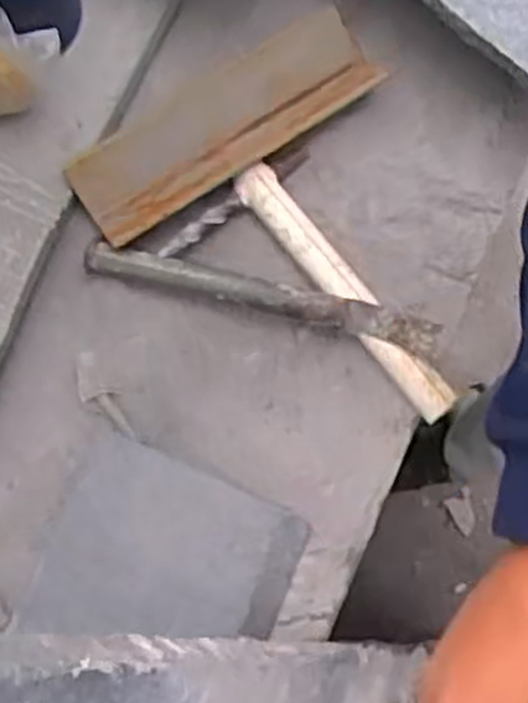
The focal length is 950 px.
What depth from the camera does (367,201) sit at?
64.3 cm

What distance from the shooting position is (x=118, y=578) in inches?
23.31

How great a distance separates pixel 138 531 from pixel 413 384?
0.636 ft

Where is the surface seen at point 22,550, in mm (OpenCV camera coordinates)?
(-152, 126, 619)

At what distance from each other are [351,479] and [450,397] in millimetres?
84

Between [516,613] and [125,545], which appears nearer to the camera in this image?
[516,613]

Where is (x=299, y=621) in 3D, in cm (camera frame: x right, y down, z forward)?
(2.3, 16.8, 60.1)

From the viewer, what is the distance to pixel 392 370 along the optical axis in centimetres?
61.2

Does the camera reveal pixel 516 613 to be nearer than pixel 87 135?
Yes

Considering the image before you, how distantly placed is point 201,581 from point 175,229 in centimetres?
22.3

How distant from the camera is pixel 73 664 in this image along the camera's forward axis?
273mm

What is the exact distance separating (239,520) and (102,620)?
0.10 meters

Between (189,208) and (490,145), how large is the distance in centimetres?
20.9

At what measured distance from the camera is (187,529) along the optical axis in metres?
0.59

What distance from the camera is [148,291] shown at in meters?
0.63

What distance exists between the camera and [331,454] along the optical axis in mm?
622

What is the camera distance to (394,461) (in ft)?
2.03

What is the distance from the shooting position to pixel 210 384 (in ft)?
2.07

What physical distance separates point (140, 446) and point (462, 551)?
2.698 feet

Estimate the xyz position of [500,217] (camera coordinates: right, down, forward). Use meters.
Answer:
(0.161, -0.092, 0.637)
